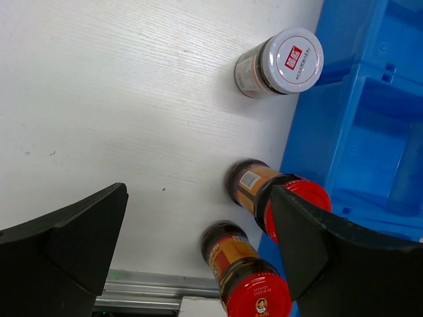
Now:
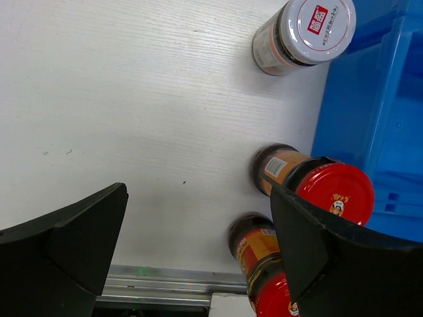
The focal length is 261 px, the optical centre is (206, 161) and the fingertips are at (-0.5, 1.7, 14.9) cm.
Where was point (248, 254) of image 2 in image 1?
[220, 258]
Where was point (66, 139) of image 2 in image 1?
[50, 141]
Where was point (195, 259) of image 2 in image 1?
[169, 263]
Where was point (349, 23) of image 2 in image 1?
[318, 64]
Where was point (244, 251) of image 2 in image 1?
[217, 255]
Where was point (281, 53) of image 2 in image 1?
[261, 81]
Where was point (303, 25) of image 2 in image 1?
[281, 61]
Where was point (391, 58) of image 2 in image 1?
[349, 95]
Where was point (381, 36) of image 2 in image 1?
[341, 76]
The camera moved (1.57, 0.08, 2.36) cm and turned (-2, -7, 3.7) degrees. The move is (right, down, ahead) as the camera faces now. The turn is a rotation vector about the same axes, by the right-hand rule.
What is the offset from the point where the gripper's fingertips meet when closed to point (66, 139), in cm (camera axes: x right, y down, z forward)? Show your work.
Same point in image 1: (50, 141)
Lens distortion: small
Without the rotation = (50, 141) rotated by (2, 7, -3.7) degrees = (89, 142)
Disparity in x = 89 - 66 = 23 px
Pixels from centre = 89 - 206 = -117 px
Depth = (focal length * move right - pixels from centre * move ahead) / disparity = (261 * 1.57 - (-117) * 2.36) / 23 = (409.77 - (-276.12)) / 23 = 685.89 / 23 = 29.8 cm
Right of the camera ~ -16.2 cm
Down from the camera ~ -2.5 cm
Offset = (right, down, depth) - fingertips = (-16.2, -2.5, 29.8) - (-0.5, 1.7, 14.9) = (-15.7, -4.2, 14.9) cm
Between the fingers? no
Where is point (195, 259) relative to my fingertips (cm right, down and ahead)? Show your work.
Same point in image 1: (169, 263)
Lens distortion: small, but the shift is too small to rely on once the turn is undone
Estimated depth ~ 34.4 cm
Right of the camera ~ -1.4 cm
Down from the camera ~ 13.1 cm
Offset = (right, down, depth) - fingertips = (-1.4, 13.1, 34.4) - (-0.5, 1.7, 14.9) = (-0.9, 11.4, 19.5) cm
Between the fingers? no
